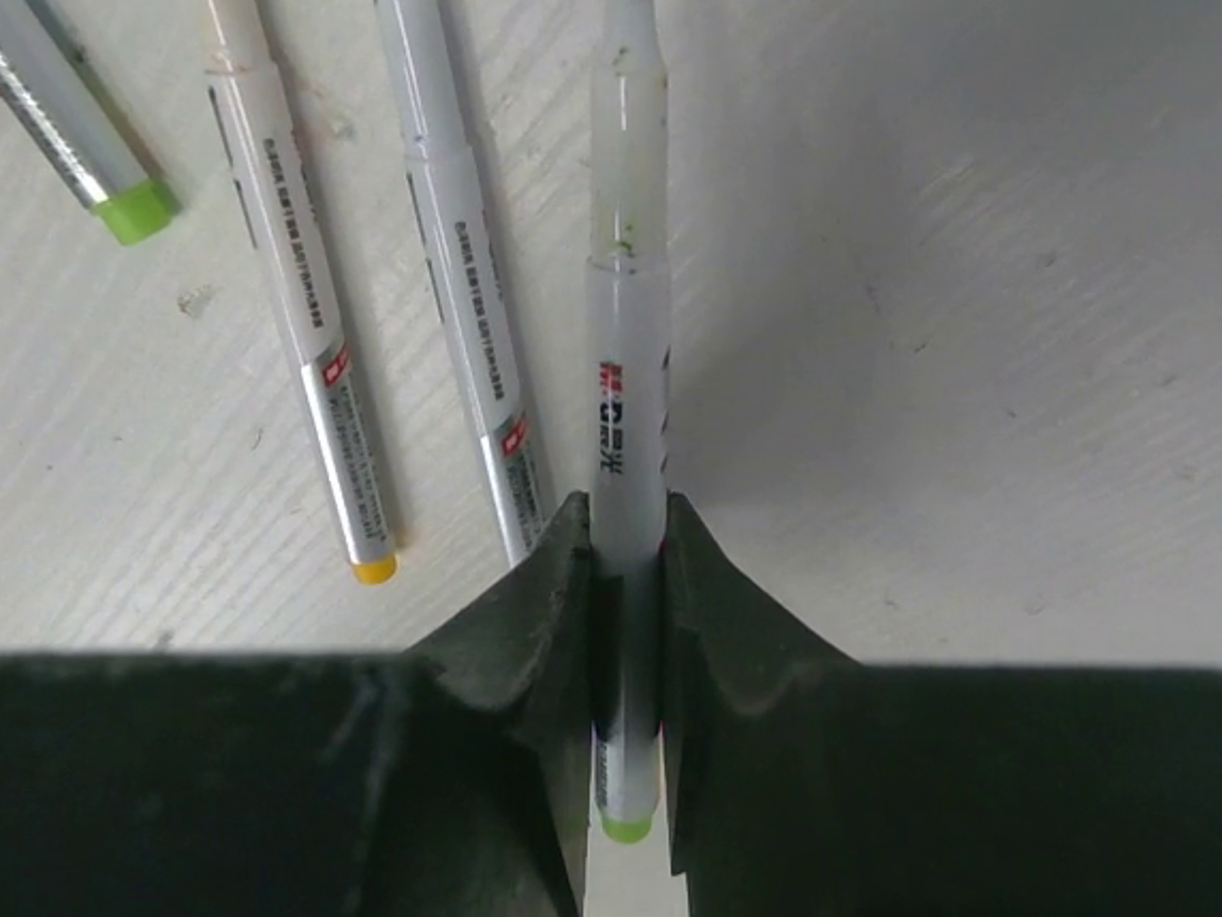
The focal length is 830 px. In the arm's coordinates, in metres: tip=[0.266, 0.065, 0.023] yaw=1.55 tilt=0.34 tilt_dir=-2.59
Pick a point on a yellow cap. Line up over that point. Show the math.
Yellow cap: pixel (374, 573)
Where the gripper would land: (634, 491)
Gap right in the picture ≈ -0.052 m
Gap up in the picture ≈ -0.024 m
Picture right, in the arm's axes = (cos(yaw), sin(yaw)) = (cos(1.55), sin(1.55)) = (0.021, 1.000)
Picture up, in the arm's axes = (-sin(yaw), cos(yaw)) = (-1.000, 0.021)
Move = gap right × picture right + gap up × picture up = -0.052 × (0.021, 1.000) + (-0.024) × (-1.000, 0.021) = (0.023, -0.053) m
Goal = tip + move = (0.266, 0.065) + (0.023, -0.053) = (0.289, 0.012) m
Length of the move = √(0.023² + (-0.053)²) = 0.058 m
Already lined up (within 0.02 m)? 0.058 ≥ 0.02, so no
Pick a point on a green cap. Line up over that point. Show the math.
Green cap: pixel (144, 210)
Where the gripper would land: (634, 491)
Gap right in the picture ≈ -0.079 m
Gap up in the picture ≈ 0.050 m
Picture right, in the arm's axes = (cos(yaw), sin(yaw)) = (cos(1.55), sin(1.55)) = (0.021, 1.000)
Picture up, in the arm's axes = (-sin(yaw), cos(yaw)) = (-1.000, 0.021)
Move = gap right × picture right + gap up × picture up = -0.079 × (0.021, 1.000) + 0.050 × (-1.000, 0.021) = (-0.052, -0.078) m
Goal = tip + move = (0.266, 0.065) + (-0.052, -0.078) = (0.214, -0.013) m
Length of the move = √((-0.052)² + (-0.078)²) = 0.094 m
Already lined up (within 0.02 m)? 0.094 ≥ 0.02, so no
